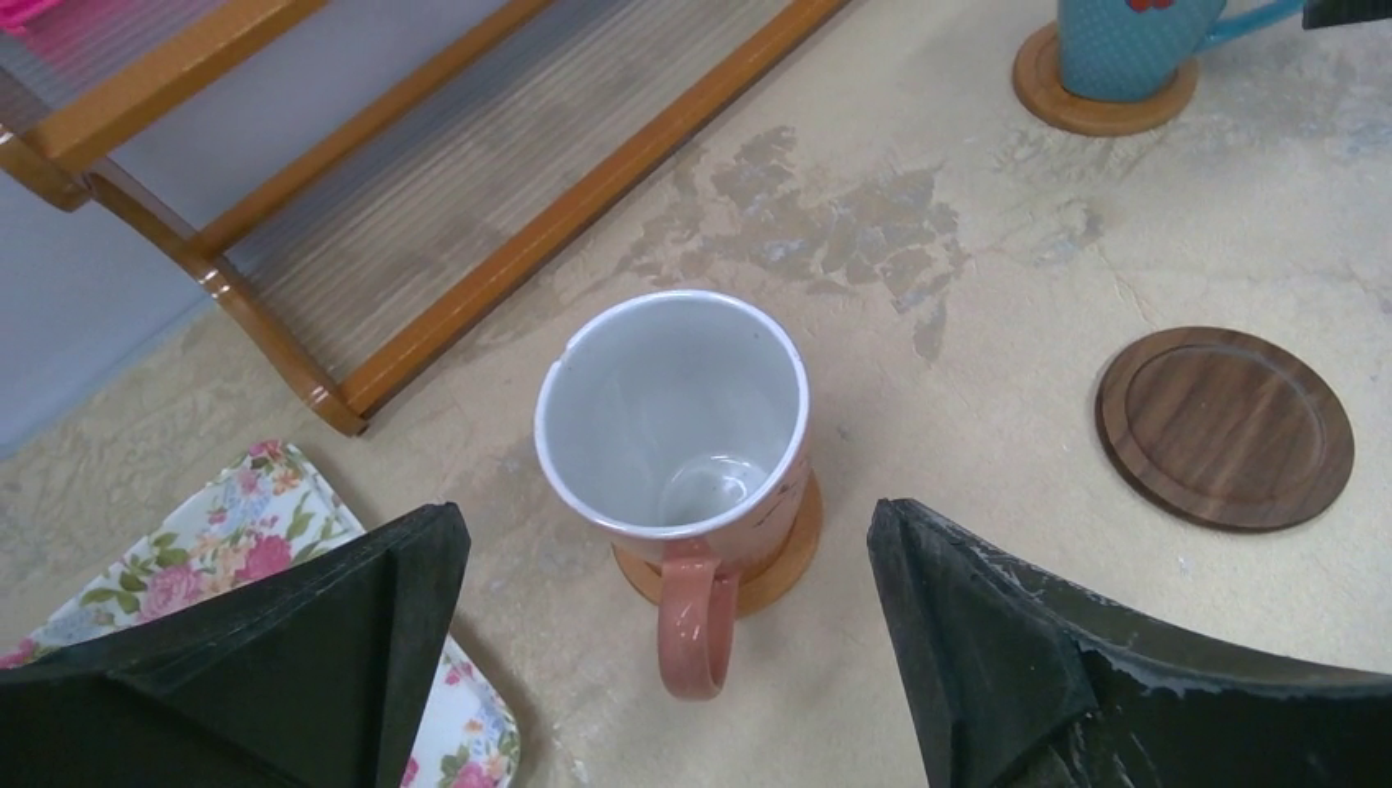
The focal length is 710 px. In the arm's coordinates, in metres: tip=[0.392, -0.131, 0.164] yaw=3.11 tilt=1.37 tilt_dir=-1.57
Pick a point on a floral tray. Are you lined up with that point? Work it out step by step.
Floral tray: pixel (268, 517)
Spot straight below the gripper: (731, 614)
Offset right in the image ≈ -0.232 m
Offset up in the image ≈ 0.069 m
Image right, in the arm's axes = (cos(yaw), sin(yaw)) = (cos(3.11), sin(3.11)) = (-1.000, 0.032)
Image up, in the arm's axes = (-sin(yaw), cos(yaw)) = (-0.032, -1.000)
Move = offset right · image right + offset up · image up = -0.232 · (-1.000, 0.032) + 0.069 · (-0.032, -1.000) = (0.230, -0.076) m
Target = tip + move = (0.392, -0.131) + (0.230, -0.076) = (0.622, -0.207) m
Distance to move = √(0.230² + (-0.076)²) = 0.242 m
Lined up (within 0.02 m)? 0.242 ≥ 0.02, so no
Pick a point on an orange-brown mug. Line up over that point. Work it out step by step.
Orange-brown mug: pixel (673, 403)
Spot straight below the gripper: (731, 614)
Offset right in the image ≈ -0.022 m
Offset up in the image ≈ 0.080 m
Image right, in the arm's axes = (cos(yaw), sin(yaw)) = (cos(3.11), sin(3.11)) = (-1.000, 0.032)
Image up, in the arm's axes = (-sin(yaw), cos(yaw)) = (-0.032, -1.000)
Move = offset right · image right + offset up · image up = -0.022 · (-1.000, 0.032) + 0.080 · (-0.032, -1.000) = (0.019, -0.081) m
Target = tip + move = (0.392, -0.131) + (0.019, -0.081) = (0.411, -0.212) m
Distance to move = √(0.019² + (-0.081)²) = 0.083 m
Lined up before moving (within 0.02 m)? 0.083 ≥ 0.02, so no
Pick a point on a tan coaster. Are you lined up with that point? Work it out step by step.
Tan coaster: pixel (1098, 119)
Spot straight below the gripper: (731, 614)
Offset right in the image ≈ 0.189 m
Offset up in the image ≈ 0.253 m
Image right, in the arm's axes = (cos(yaw), sin(yaw)) = (cos(3.11), sin(3.11)) = (-1.000, 0.032)
Image up, in the arm's axes = (-sin(yaw), cos(yaw)) = (-0.032, -1.000)
Move = offset right · image right + offset up · image up = 0.189 · (-1.000, 0.032) + 0.253 · (-0.032, -1.000) = (-0.197, -0.247) m
Target = tip + move = (0.392, -0.131) + (-0.197, -0.247) = (0.195, -0.378) m
Distance to move = √((-0.197)² + (-0.247)²) = 0.316 m
Lined up (within 0.02 m)? 0.316 ≥ 0.02, so no
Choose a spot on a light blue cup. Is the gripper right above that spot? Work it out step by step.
Light blue cup: pixel (1128, 40)
Spot straight below the gripper: (731, 614)
Offset right in the image ≈ 0.190 m
Offset up in the image ≈ 0.253 m
Image right, in the arm's axes = (cos(yaw), sin(yaw)) = (cos(3.11), sin(3.11)) = (-1.000, 0.032)
Image up, in the arm's axes = (-sin(yaw), cos(yaw)) = (-0.032, -1.000)
Move = offset right · image right + offset up · image up = 0.190 · (-1.000, 0.032) + 0.253 · (-0.032, -1.000) = (-0.198, -0.247) m
Target = tip + move = (0.392, -0.131) + (-0.198, -0.247) = (0.194, -0.378) m
Distance to move = √((-0.198)² + (-0.247)²) = 0.317 m
Lined up (within 0.02 m)? 0.317 ≥ 0.02, so no
